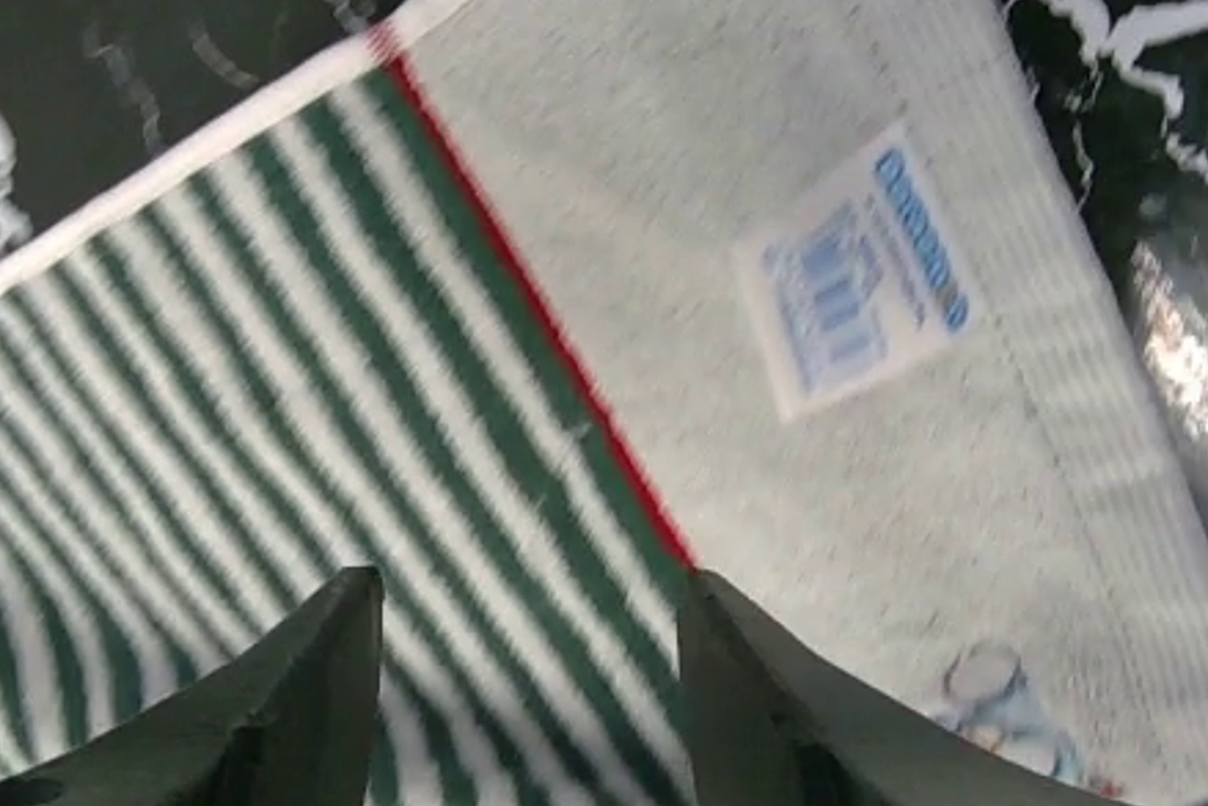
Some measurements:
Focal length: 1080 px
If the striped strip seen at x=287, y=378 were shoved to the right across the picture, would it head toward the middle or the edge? the middle
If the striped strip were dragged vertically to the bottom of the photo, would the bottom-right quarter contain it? no
